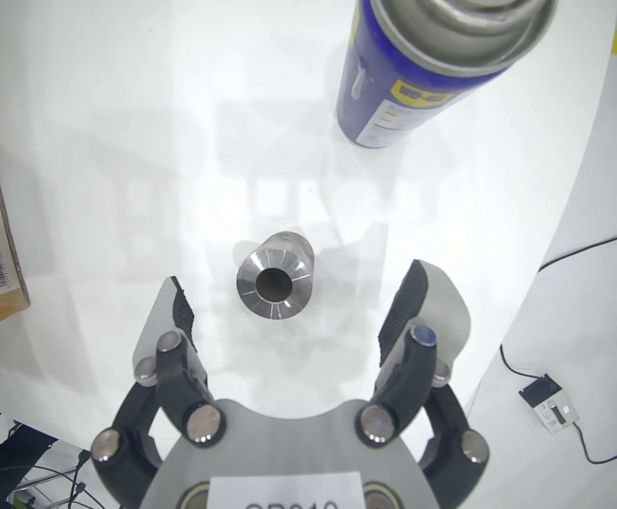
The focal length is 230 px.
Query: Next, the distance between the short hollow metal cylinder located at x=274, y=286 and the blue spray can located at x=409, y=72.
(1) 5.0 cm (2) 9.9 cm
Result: (2) 9.9 cm
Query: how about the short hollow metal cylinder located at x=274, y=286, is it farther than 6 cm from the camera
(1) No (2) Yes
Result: (2) Yes
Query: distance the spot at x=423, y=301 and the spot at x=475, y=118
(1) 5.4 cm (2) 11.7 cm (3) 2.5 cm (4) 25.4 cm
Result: (2) 11.7 cm
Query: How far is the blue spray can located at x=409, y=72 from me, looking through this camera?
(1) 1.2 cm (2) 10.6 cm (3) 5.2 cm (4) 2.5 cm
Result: (3) 5.2 cm
